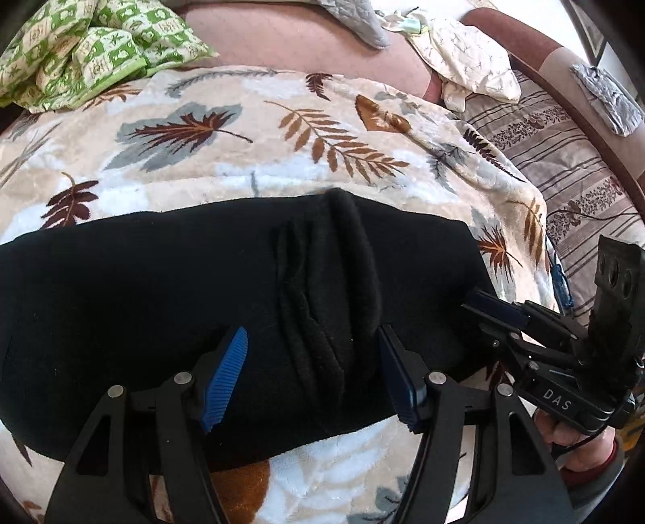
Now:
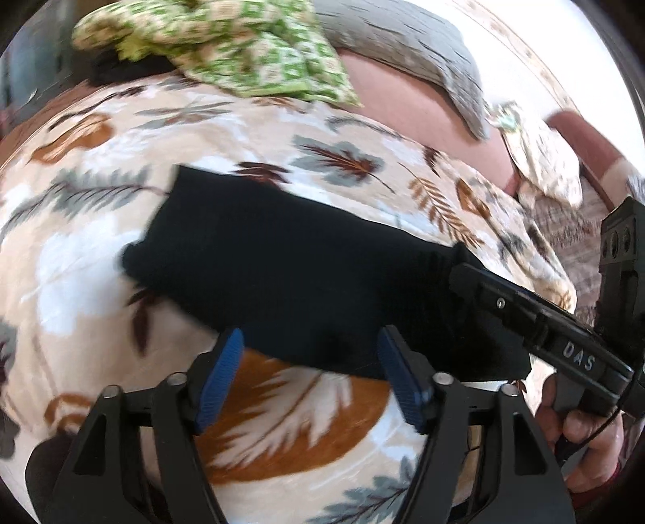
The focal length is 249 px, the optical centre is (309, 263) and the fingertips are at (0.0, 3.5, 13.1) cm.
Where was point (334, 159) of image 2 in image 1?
[167, 133]
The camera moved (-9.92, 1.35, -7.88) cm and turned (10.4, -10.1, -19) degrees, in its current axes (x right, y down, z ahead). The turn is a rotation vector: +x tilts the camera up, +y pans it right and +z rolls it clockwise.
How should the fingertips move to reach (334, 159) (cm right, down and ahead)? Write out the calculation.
Same point in image 1: (167, 133)
Lens distortion: too large to triangulate
Depth by eye ~ 32.1 cm
Right of the camera ~ 3.5 cm
Down from the camera ~ -14.3 cm
Offset = (right, down, depth) - fingertips = (3.5, -14.3, 32.1) - (0.0, 3.5, 13.1) = (3.5, -17.8, 19.0) cm
Between the fingers? no
